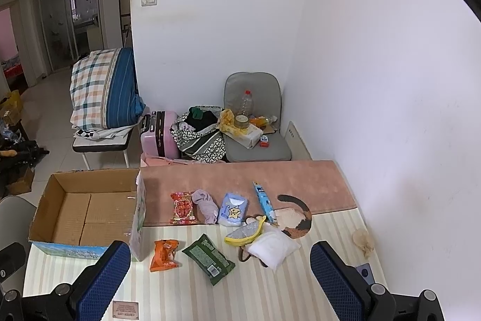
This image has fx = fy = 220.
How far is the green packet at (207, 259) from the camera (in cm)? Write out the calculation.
Actual span ~ 6.5 cm
Edges: (199, 267), (218, 250)
Span in the image = sqrt((218 - 199)**2 + (267 - 250)**2) = 25 px
Depth = focal length * actual span / span in the image = 220 * 6.5 / 25 = 57.2 cm
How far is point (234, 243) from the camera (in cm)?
54.4
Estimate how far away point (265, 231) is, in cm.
56.3
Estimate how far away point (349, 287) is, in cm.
6.6
